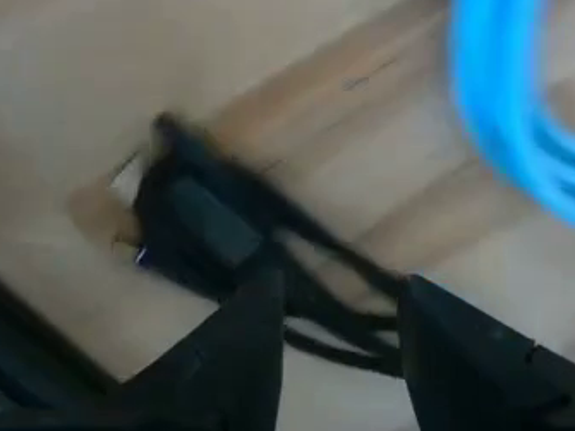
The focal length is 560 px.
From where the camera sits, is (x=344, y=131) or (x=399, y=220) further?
(x=399, y=220)

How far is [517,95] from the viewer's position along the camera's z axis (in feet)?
0.502

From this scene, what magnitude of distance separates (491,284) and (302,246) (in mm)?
86

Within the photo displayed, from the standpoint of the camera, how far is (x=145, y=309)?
186 millimetres

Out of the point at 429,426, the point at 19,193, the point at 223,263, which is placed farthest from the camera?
the point at 223,263

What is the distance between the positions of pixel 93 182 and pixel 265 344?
0.095 meters

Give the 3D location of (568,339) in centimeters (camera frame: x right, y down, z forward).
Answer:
(12.9, 5.7, 25.5)

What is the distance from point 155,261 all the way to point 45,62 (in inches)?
2.59

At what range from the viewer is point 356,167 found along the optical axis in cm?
17.3

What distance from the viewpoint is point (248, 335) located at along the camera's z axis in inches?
3.07

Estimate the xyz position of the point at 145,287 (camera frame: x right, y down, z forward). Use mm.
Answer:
(-46, 23, 181)

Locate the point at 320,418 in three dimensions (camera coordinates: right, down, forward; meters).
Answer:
(0.014, 0.087, 0.241)

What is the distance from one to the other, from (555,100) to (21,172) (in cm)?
16.1

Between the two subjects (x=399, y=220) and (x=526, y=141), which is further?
(x=399, y=220)

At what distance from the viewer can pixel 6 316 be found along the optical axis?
0.164 meters

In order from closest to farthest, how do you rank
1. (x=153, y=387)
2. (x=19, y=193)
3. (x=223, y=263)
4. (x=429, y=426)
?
1. (x=153, y=387)
2. (x=429, y=426)
3. (x=19, y=193)
4. (x=223, y=263)

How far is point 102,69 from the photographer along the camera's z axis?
0.454 feet

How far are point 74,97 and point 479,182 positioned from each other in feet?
0.426

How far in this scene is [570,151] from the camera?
17.8 cm

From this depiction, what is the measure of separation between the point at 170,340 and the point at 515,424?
5.97 inches

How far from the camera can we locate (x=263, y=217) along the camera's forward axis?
171mm

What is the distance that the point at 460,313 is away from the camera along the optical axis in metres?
0.086

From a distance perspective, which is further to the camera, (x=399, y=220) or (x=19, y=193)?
(x=399, y=220)
